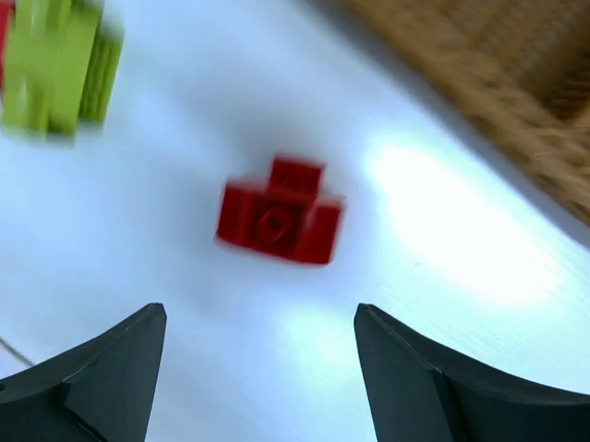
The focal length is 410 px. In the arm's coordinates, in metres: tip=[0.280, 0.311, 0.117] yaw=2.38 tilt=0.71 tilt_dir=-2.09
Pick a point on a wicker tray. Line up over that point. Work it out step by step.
Wicker tray: at (508, 61)
Where the gripper would land: (299, 252)
Gap right in the image ≈ 0.118 m
Gap up in the image ≈ 0.112 m
Image right, in the arm's axes = (cos(yaw), sin(yaw)) = (cos(2.38), sin(2.38)) = (-0.724, 0.690)
Image up, in the arm's axes = (-sin(yaw), cos(yaw)) = (-0.690, -0.724)
Move = gap right · image right + gap up · image up = 0.118 · (-0.724, 0.690) + 0.112 · (-0.690, -0.724) = (-0.163, 0.000) m
New position = tip + move = (0.280, 0.311) + (-0.163, 0.000) = (0.117, 0.311) m
Distance to move = √((-0.163)² + 0.000²) = 0.163 m
Lined up to begin with (within 0.02 m)? 0.163 ≥ 0.02, so no
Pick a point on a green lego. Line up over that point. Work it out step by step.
Green lego: at (60, 62)
Where the gripper would land: (299, 252)
Gap right in the image ≈ -0.141 m
Gap up in the image ≈ 0.119 m
Image right, in the arm's axes = (cos(yaw), sin(yaw)) = (cos(2.38), sin(2.38)) = (-0.724, 0.690)
Image up, in the arm's axes = (-sin(yaw), cos(yaw)) = (-0.690, -0.724)
Move = gap right · image right + gap up · image up = -0.141 · (-0.724, 0.690) + 0.119 · (-0.690, -0.724) = (0.020, -0.183) m
New position = tip + move = (0.280, 0.311) + (0.020, -0.183) = (0.300, 0.128) m
Distance to move = √(0.020² + (-0.183)²) = 0.184 m
Lined up to begin with (within 0.02 m)? 0.184 ≥ 0.02, so no
